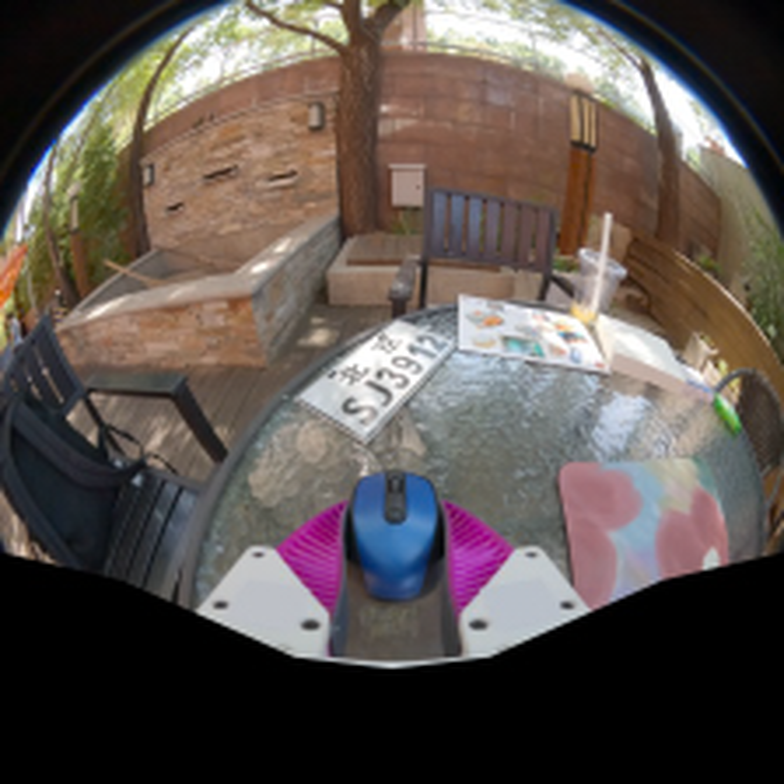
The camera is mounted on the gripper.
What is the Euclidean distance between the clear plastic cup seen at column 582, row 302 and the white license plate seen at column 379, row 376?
Around 36.5 cm.
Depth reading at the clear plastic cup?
Around 41.6 cm.
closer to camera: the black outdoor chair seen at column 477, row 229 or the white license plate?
The white license plate.
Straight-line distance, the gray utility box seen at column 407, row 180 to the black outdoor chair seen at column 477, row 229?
Around 207.6 cm.
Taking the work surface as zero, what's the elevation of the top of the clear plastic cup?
Around 11.5 cm.
